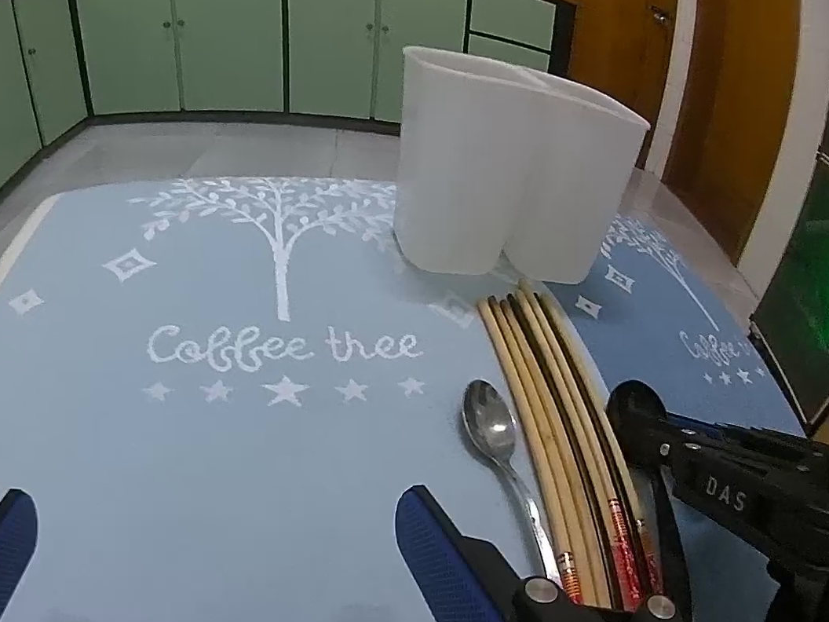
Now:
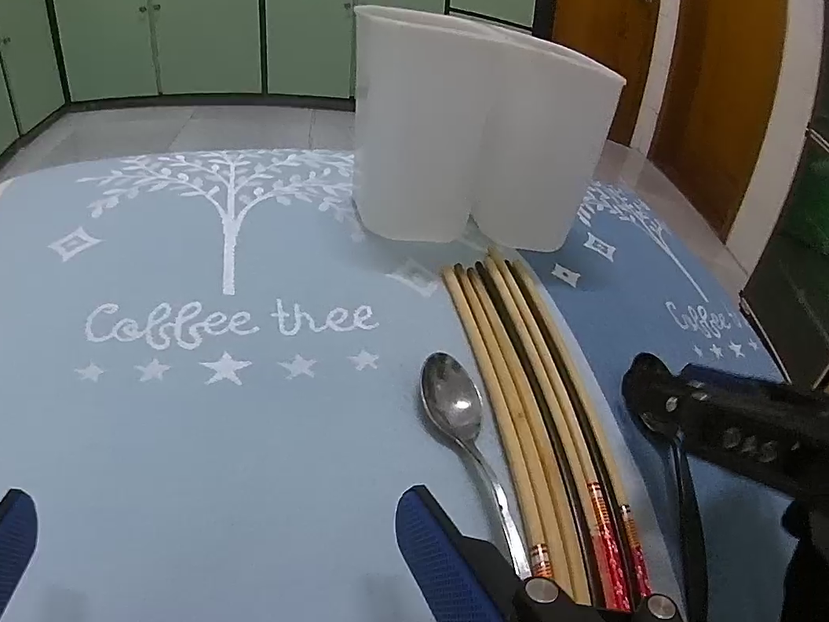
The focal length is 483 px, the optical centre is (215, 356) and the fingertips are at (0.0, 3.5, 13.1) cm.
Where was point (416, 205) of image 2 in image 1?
[457, 241]
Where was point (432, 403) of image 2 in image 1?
[473, 427]
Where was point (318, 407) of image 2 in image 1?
[368, 431]
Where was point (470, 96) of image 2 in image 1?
[512, 143]
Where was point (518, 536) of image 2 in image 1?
[549, 546]
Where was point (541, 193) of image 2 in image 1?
[569, 231]
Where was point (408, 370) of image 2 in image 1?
[451, 396]
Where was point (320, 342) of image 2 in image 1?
[371, 368]
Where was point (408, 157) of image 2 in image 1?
[452, 196]
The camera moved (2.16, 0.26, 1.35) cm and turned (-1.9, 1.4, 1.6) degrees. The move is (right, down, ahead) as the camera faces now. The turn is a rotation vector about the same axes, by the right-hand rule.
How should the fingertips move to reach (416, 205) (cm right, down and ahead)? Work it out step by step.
Same point in image 1: (457, 241)
Lens distortion: too large to triangulate
Depth: about 23.1 cm
Right of the camera: about 10.6 cm
Down from the camera: about -8.0 cm
From the fingertips = (right, down, depth) - fingertips = (10.6, -8.0, 23.1) - (0.0, 3.5, 13.1) = (10.6, -11.5, 10.0) cm
Between the fingers? no
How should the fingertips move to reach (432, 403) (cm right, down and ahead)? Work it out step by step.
Same point in image 1: (473, 427)
Lens distortion: too large to triangulate
Depth: about 16.7 cm
Right of the camera: about 8.1 cm
Down from the camera: about 1.7 cm
From the fingertips = (right, down, depth) - fingertips = (8.1, 1.7, 16.7) - (0.0, 3.5, 13.1) = (8.1, -1.8, 3.6) cm
Between the fingers? no
